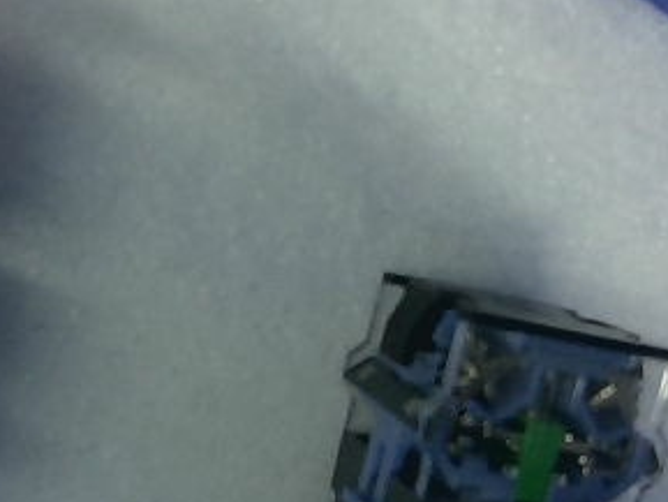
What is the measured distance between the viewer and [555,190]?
0.549 feet

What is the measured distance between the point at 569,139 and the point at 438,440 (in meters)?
0.053

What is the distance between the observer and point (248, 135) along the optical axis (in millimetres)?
150

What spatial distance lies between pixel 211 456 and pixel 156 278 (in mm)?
29

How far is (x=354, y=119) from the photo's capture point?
155mm

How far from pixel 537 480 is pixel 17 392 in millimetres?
72

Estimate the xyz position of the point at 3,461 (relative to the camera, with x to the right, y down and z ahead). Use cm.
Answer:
(-4.7, 3.0, 14.8)

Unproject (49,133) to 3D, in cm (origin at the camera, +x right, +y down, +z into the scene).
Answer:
(-3.8, -1.6, 14.2)

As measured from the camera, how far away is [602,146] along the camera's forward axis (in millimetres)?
168

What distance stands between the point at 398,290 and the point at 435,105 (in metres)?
0.028

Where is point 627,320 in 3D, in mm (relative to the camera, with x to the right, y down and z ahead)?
(47, 11, 176)

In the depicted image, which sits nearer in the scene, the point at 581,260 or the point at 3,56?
the point at 3,56

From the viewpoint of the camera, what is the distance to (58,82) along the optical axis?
141mm

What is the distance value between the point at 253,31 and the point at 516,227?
0.051 metres

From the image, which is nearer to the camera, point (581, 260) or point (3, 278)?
point (3, 278)

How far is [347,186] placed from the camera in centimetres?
15.7

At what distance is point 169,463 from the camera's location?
0.156m

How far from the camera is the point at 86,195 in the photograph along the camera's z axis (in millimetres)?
145

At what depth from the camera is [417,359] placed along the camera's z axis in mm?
149

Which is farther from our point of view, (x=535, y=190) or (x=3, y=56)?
(x=535, y=190)

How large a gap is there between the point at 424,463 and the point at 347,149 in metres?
0.046
